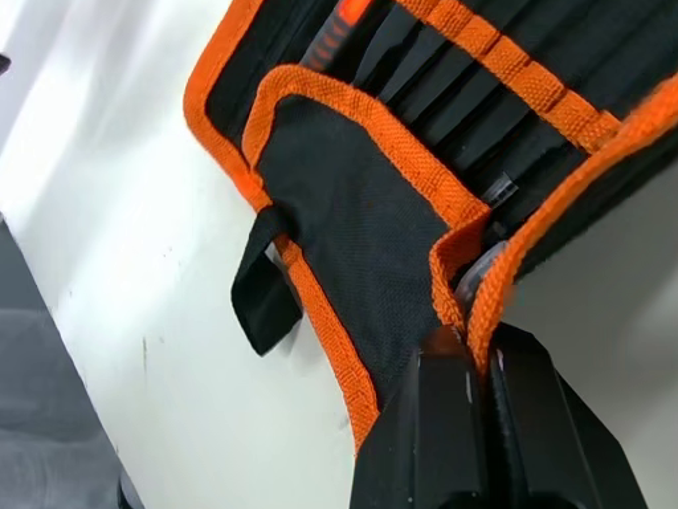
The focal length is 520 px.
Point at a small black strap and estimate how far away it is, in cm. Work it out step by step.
Location: (264, 298)
Endpoints: (256, 217), (271, 347)
Size in the image = sqrt((271 - 256)^2 + (347 - 217)^2) = 131 px
Physical size ≈ 4.6 cm
Depth = focal length * physical size / size in the image = 520 * 4.6 / 131 = 18.3 cm
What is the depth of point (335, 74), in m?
0.163
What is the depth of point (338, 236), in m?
0.155
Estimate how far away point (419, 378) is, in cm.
7.1
